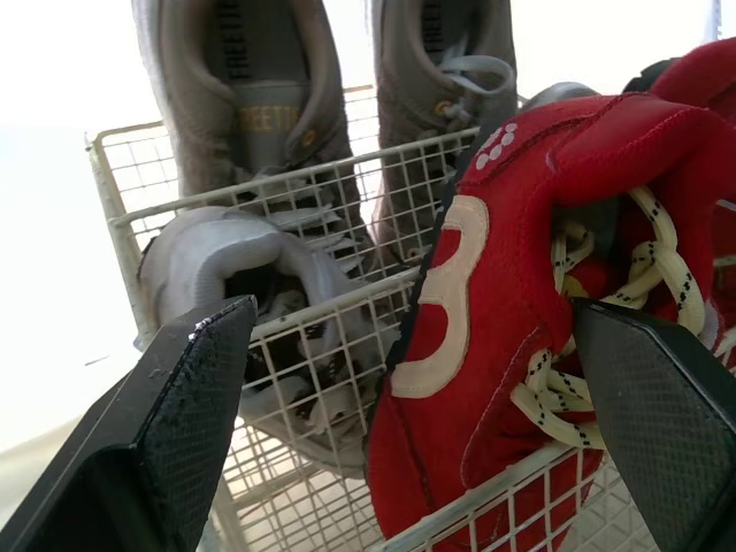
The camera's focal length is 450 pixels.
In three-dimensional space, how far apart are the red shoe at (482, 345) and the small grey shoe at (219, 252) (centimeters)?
9.1
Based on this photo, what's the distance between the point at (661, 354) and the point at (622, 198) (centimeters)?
5.5
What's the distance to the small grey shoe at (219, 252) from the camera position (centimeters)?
15.0
